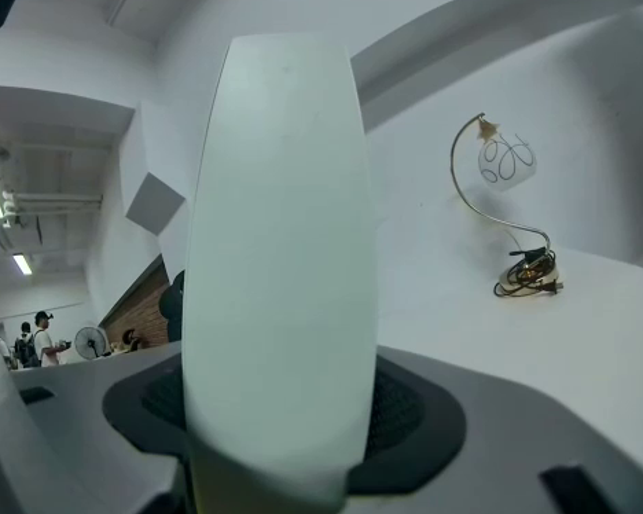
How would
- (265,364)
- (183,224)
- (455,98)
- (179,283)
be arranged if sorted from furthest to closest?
(183,224) → (179,283) → (455,98) → (265,364)

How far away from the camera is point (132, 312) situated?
180.9 cm

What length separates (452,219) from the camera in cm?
56.7

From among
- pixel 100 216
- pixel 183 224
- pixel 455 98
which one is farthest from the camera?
pixel 100 216

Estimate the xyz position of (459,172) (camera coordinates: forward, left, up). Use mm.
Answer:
(534, -408, 233)

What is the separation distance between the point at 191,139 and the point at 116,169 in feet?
5.658

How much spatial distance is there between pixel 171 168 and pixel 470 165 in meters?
1.141

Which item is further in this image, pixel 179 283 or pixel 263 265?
pixel 179 283

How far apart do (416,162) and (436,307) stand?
438 mm

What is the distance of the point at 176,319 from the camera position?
731mm

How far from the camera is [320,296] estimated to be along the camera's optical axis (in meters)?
0.073

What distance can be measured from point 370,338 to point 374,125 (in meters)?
0.716

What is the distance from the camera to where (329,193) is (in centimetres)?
7.6

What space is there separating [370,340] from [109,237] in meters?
2.919

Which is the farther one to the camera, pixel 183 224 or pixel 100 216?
pixel 100 216

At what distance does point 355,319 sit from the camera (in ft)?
0.246

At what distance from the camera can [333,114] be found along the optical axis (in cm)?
8.0

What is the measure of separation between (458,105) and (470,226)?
0.364 metres

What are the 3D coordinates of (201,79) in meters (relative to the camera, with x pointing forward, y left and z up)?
(0.682, 0.548, 0.861)

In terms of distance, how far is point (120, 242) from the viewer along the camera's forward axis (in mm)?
1454

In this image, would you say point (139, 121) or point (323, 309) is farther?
point (139, 121)

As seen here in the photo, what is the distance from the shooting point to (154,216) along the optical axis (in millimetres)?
833

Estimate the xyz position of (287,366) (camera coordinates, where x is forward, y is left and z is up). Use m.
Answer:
(0.069, 0.011, -0.039)
